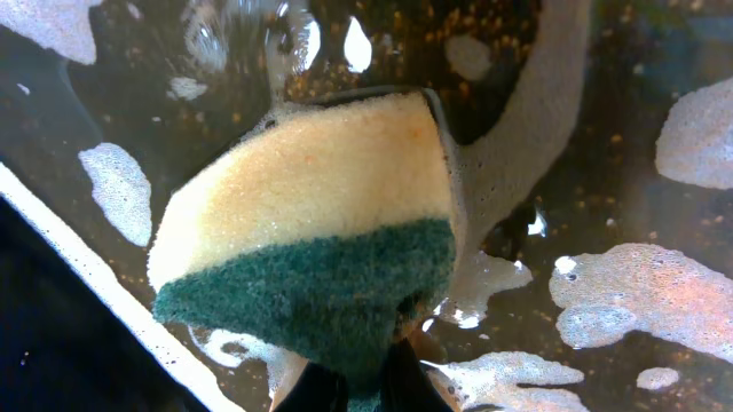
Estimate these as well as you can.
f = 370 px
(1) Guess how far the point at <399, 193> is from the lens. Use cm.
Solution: 7.5 cm
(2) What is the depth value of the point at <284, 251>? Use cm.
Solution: 7.7 cm
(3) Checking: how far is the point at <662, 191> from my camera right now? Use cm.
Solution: 7.0 cm
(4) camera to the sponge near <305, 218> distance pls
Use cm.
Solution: 7.6 cm
